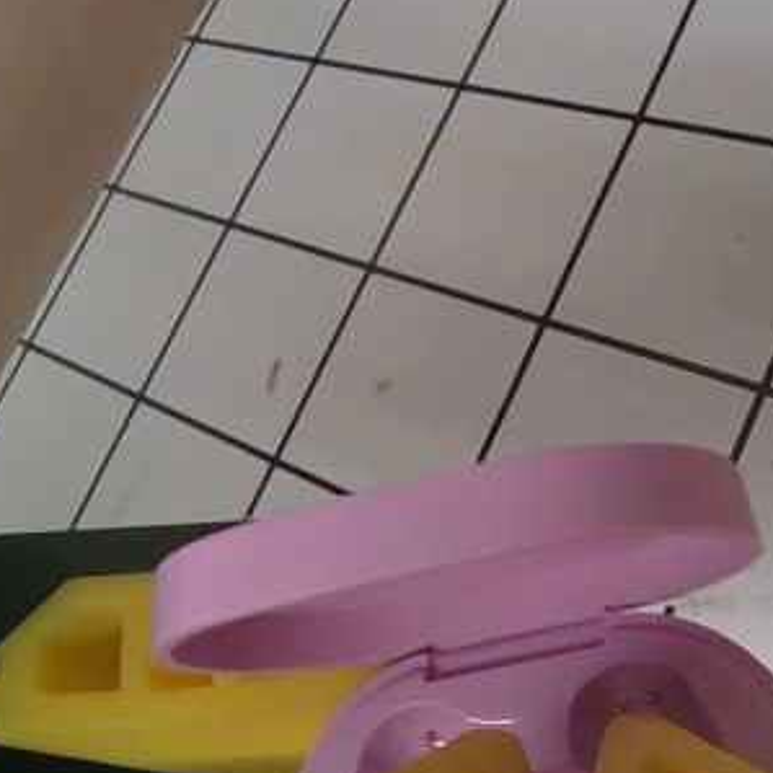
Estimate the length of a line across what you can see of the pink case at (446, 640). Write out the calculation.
Physical size ≈ 5.4 cm
Edge pixels: (158, 661), (691, 623)
Size in pixels = √((691 - 158)² + (661 - 623)²) = 534 px
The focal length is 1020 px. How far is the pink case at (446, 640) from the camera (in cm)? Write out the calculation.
Distance = focal length · physical size / size in pixels = 1020 · 5.4 / 534 = 10.3 cm
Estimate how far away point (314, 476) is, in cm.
45.5
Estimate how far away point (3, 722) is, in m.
0.118
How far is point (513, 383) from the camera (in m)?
0.428
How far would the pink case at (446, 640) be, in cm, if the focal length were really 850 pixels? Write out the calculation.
Distance = focal length · physical size / size in pixels = 850 · 5.4 / 534 = 8.6 cm
